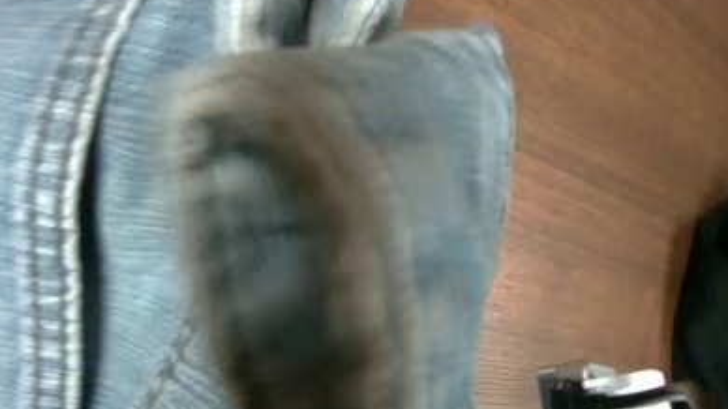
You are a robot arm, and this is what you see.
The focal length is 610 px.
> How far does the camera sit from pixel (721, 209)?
about 16.6in
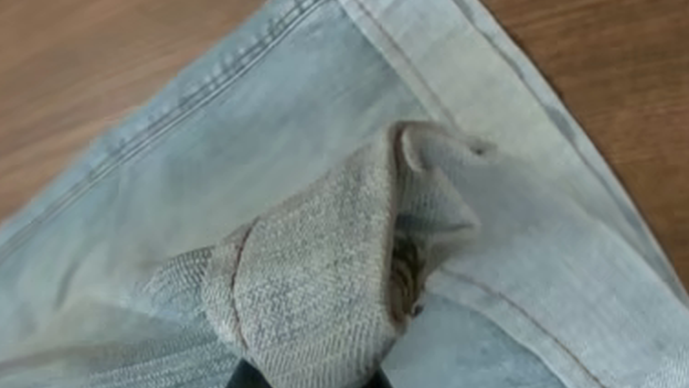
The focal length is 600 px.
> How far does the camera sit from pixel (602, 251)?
about 7.8in
